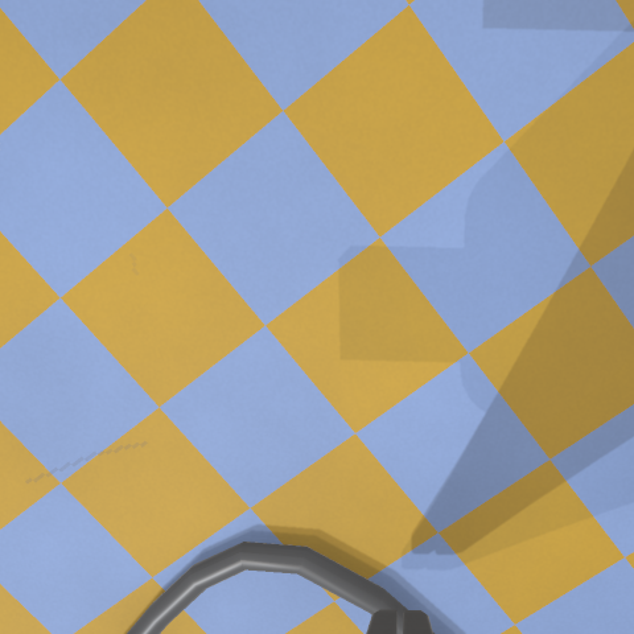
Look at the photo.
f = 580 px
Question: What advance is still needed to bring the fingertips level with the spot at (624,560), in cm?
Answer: 1.0 cm

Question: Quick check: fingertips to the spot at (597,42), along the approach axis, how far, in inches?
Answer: 0.3 in

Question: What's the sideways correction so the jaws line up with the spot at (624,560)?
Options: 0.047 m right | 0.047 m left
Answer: 0.047 m right

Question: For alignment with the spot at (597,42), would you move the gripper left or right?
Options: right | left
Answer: right

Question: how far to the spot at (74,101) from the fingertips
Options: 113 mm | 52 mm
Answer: 113 mm

